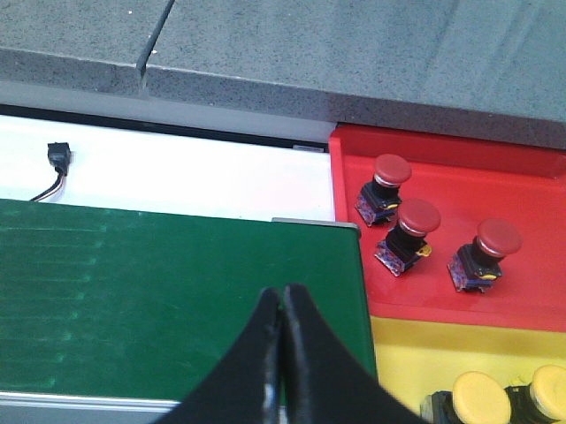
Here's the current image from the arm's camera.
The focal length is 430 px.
Input: To put the yellow button located at (480, 401) at the image centre by sliding the object itself, should it move left or right?
Output: left
Input: To drag the yellow button located at (480, 401) toward the centre of the photo, which way should it be pulled, left or right?
Output: left
